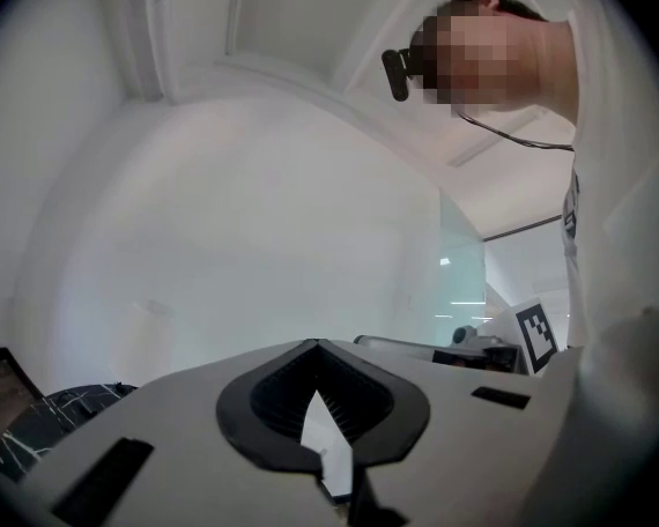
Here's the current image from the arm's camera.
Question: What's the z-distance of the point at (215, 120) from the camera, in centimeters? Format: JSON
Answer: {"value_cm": 70.2}

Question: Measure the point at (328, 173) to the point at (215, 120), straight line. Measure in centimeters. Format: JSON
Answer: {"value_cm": 75.7}

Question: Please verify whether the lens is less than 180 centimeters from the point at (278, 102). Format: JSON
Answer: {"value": true}

